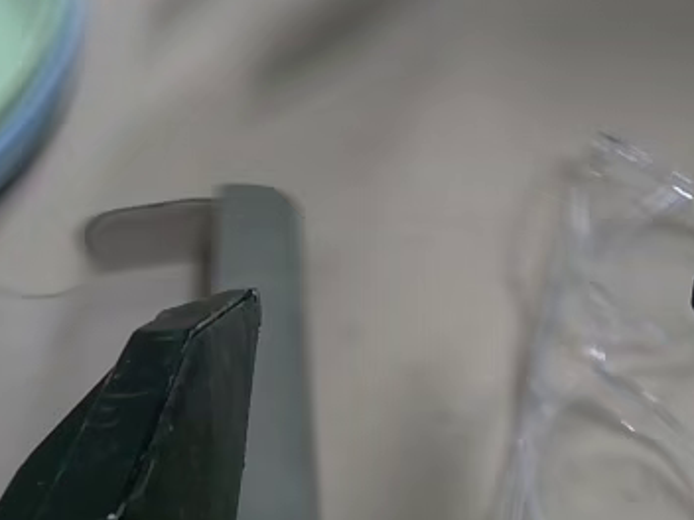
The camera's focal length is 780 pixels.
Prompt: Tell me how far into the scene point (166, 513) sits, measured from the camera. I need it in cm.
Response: 6.8 centimetres

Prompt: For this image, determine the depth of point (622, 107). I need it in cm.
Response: 21.6 centimetres

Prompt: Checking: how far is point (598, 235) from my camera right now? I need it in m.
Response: 0.196 metres

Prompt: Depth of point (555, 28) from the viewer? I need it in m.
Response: 0.236 metres

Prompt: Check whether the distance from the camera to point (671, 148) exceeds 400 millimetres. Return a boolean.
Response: false

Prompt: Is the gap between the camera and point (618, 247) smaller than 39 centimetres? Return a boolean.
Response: true

